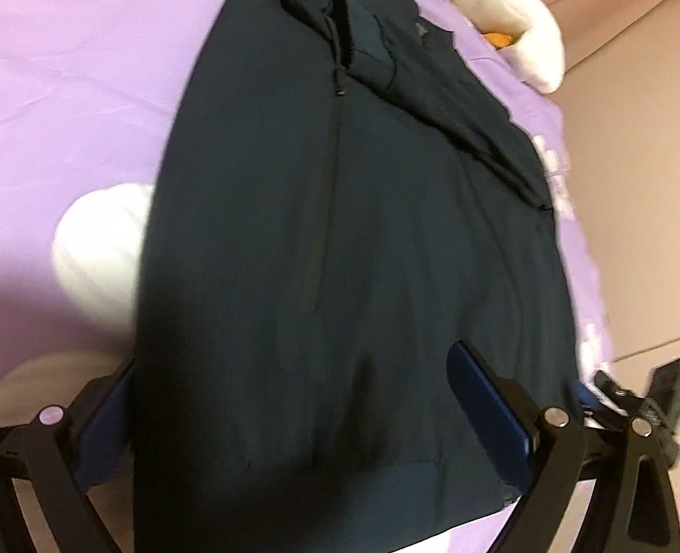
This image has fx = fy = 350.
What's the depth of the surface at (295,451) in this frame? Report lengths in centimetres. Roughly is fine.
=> 11 centimetres
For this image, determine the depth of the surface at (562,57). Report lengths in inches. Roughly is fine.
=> 28 inches
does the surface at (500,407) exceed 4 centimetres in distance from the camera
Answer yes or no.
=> Yes
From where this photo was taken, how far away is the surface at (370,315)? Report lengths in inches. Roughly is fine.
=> 6 inches
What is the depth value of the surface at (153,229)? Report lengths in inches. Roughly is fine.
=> 4 inches
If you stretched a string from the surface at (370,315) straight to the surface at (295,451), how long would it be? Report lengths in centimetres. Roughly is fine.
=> 7 centimetres
